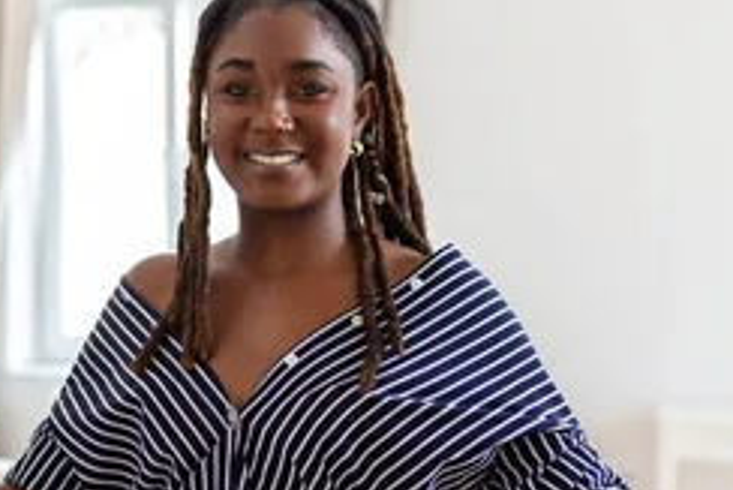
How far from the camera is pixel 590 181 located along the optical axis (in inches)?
213

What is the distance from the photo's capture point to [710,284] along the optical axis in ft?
17.5

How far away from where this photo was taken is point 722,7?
5332mm

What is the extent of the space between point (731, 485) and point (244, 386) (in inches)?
150

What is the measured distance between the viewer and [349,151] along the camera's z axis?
4.77 ft

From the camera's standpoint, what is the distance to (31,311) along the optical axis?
19.8ft

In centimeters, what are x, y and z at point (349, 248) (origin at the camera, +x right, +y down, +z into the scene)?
(-1, 0, 144)

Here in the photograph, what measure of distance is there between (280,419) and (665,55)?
13.9 ft

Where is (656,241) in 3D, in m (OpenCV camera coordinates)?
(0.91, -0.01, 5.37)

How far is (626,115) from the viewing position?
5.39m

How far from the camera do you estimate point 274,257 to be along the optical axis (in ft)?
4.70

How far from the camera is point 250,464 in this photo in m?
1.32

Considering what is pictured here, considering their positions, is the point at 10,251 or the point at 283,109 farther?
the point at 10,251

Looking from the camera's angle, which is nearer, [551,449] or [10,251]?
[551,449]

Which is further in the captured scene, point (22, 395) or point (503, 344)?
point (22, 395)

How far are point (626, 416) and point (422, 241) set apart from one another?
157 inches

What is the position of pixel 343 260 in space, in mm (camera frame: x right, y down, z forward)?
(-20, 13, 1428)

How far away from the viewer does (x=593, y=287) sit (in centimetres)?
541

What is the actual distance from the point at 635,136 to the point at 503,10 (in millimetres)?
593

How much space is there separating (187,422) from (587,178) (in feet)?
13.7

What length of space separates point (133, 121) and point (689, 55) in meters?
1.97
